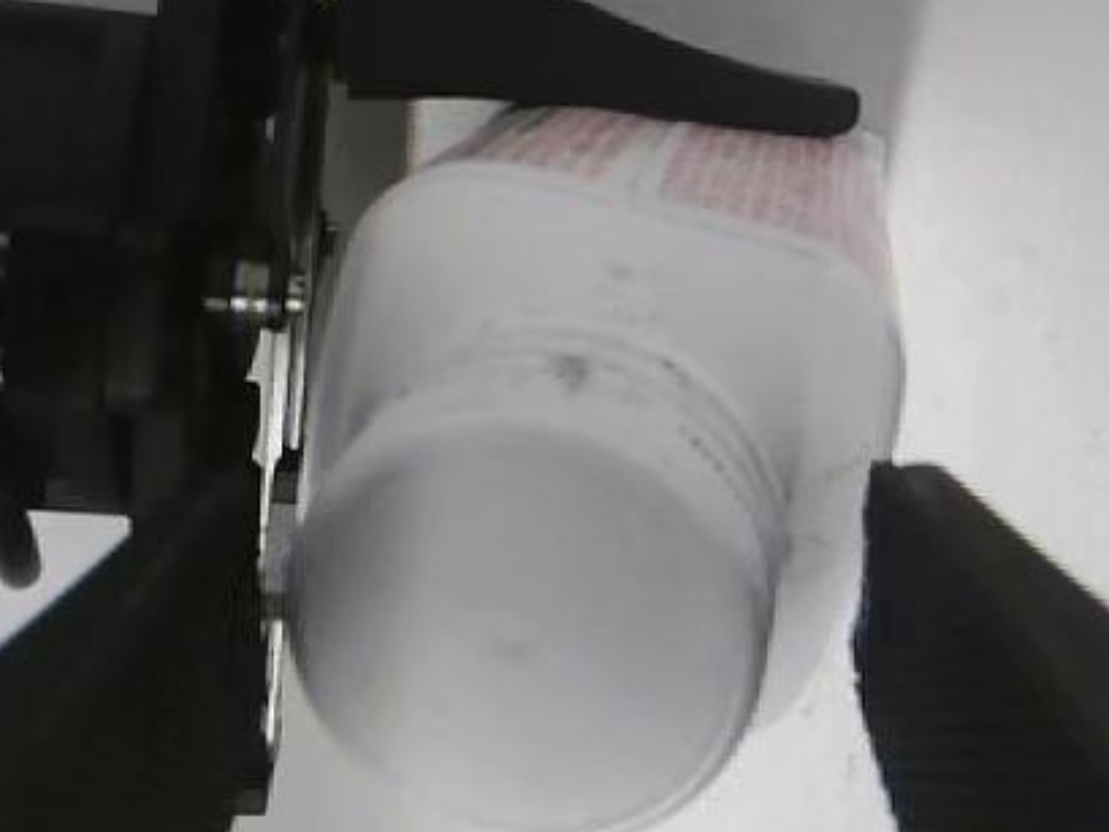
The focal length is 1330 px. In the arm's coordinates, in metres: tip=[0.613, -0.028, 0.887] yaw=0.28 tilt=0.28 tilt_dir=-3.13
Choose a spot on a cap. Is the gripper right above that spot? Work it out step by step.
Cap: at (530, 624)
Spot straight below the gripper: (564, 568)
Offset right in the picture ≈ 0.002 m
Offset up in the picture ≈ 0.007 m (measured in the arm's xy plane; from this camera angle, the point appears below the landing spot)
Picture right, in the arm's axes = (cos(yaw), sin(yaw)) = (cos(0.28), sin(0.28)) = (0.961, 0.276)
Picture up, in the arm's axes = (-sin(yaw), cos(yaw)) = (-0.276, 0.961)
Move = offset right × picture right + offset up × picture up = 0.002 × (0.961, 0.276) + 0.007 × (-0.276, 0.961) = (0.000, 0.007) m
Target = tip + move = (0.613, -0.028) + (0.000, 0.007) = (0.613, -0.021) m
Distance to move = √(0.000² + 0.007²) = 0.007 m
Lined up (within 0.02 m)? 0.007 < 0.02, so yes
